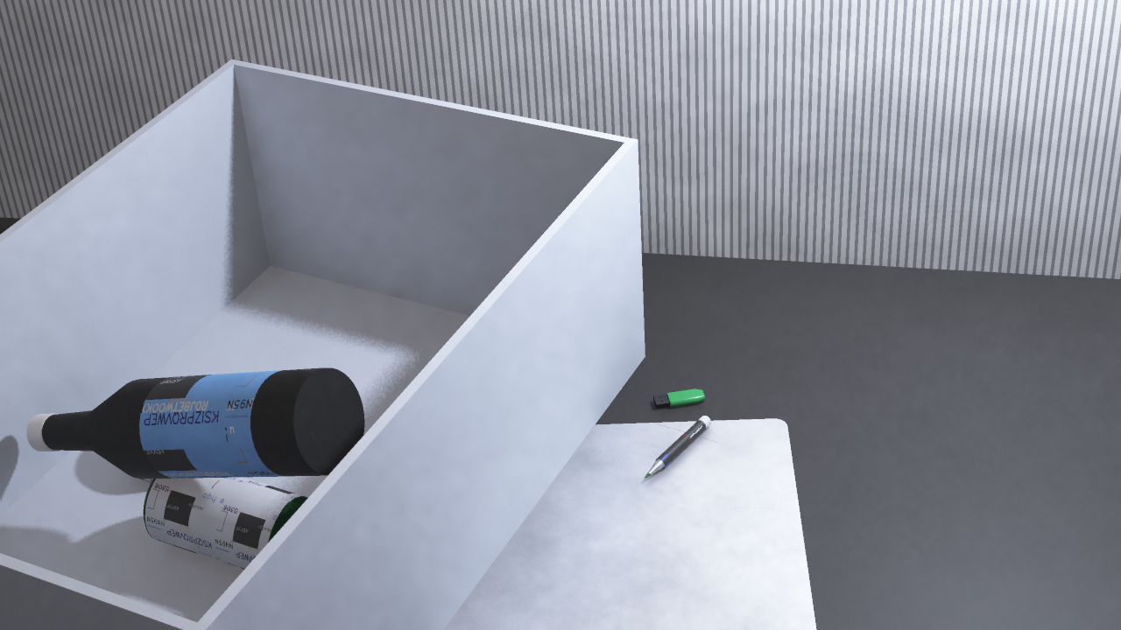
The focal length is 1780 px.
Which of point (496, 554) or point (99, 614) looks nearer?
point (99, 614)

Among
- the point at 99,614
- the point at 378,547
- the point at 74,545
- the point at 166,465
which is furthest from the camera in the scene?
the point at 74,545

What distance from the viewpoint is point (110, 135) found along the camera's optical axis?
1.839 metres

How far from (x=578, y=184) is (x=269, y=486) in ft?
1.184

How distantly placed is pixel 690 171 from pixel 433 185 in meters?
0.300

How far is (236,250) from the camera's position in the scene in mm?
1655

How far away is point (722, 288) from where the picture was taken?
5.396ft

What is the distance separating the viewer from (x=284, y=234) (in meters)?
1.678

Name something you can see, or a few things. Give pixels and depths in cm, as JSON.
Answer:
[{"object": "pen", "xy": [680, 444], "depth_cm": 145.1}, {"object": "bottle", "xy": [216, 425], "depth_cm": 125.9}]

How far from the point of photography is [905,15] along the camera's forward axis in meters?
1.602

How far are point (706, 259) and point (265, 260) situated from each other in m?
0.421

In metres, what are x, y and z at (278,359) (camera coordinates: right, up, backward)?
(-0.251, -0.039, -1.588)

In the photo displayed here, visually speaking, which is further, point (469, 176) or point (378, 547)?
point (469, 176)

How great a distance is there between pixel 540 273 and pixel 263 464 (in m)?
0.248

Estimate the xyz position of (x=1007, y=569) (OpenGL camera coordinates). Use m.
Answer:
(0.334, -0.190, -1.327)

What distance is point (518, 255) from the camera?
5.107 feet

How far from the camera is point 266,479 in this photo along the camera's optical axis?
1453 mm

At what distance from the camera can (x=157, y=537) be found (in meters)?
1.371
